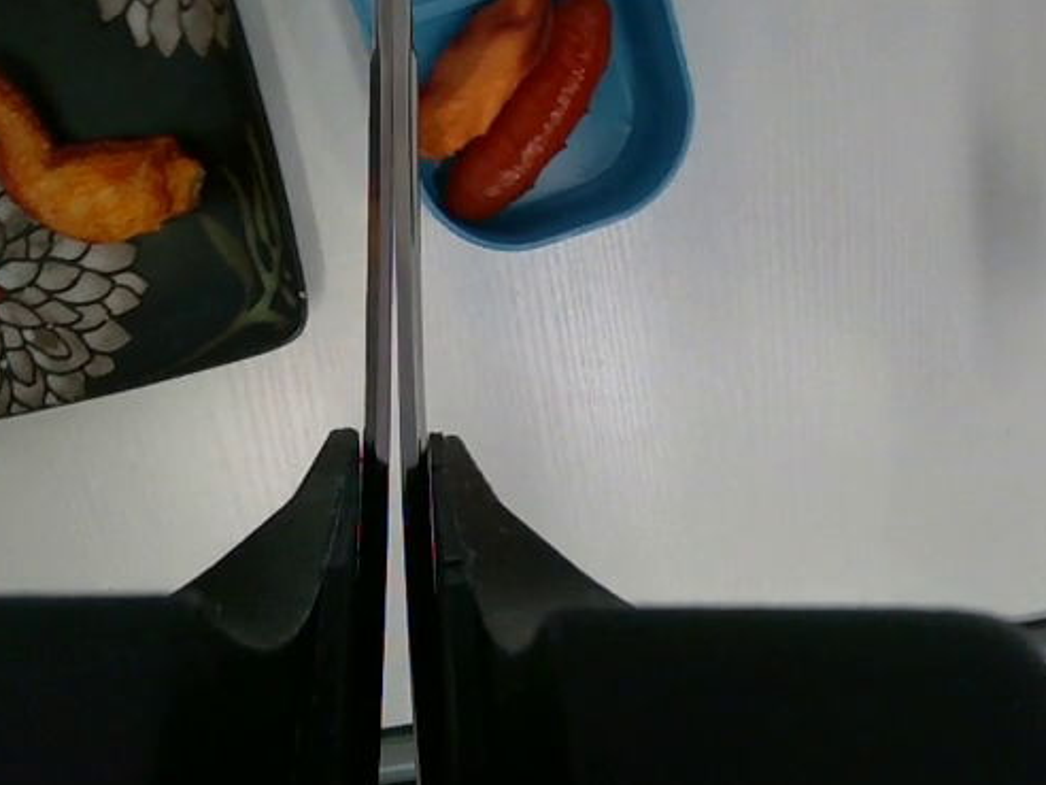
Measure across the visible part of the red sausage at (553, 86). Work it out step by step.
Physical size: about 9.2 cm
Edge pixels: (465, 220), (608, 4)
Size in the image = sqrt((608 - 465)^2 + (220 - 4)^2) = 259 px
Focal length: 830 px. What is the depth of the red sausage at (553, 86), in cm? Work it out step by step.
Distance from the camera = focal length * physical size / size in the image = 830 * 9.2 / 259 = 29.5 cm
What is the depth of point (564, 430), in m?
0.363
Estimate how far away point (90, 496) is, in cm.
36.4
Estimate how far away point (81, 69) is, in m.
0.310
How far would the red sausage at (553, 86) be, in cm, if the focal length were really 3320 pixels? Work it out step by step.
Distance from the camera = focal length * physical size / size in the image = 3320 * 9.2 / 259 = 117.9 cm
